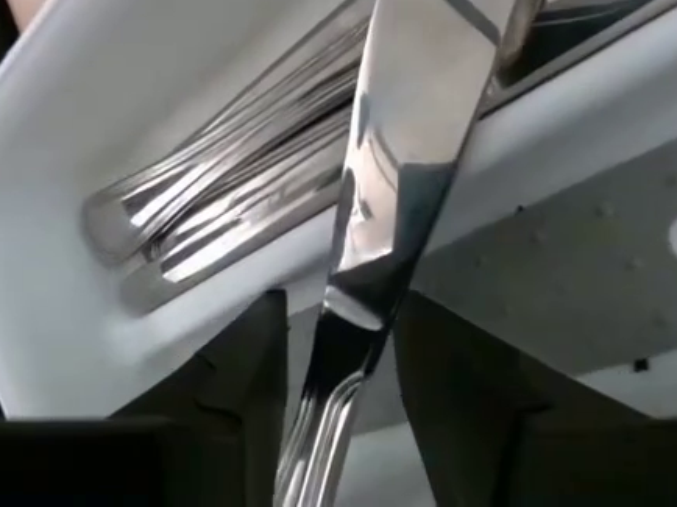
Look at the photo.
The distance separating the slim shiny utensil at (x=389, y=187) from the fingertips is 0.038 m.
